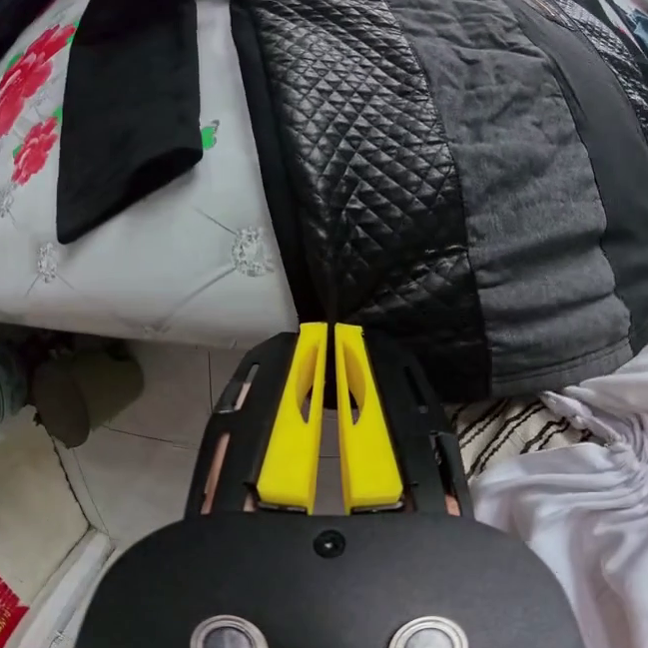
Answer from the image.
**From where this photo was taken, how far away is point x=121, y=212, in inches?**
6.7 inches

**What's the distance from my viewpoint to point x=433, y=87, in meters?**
0.156 meters

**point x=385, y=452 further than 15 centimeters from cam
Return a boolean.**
false

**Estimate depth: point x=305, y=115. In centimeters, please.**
15.1 centimeters

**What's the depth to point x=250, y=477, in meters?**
0.063 meters

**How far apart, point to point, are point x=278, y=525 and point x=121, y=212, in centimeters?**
22.4 centimeters

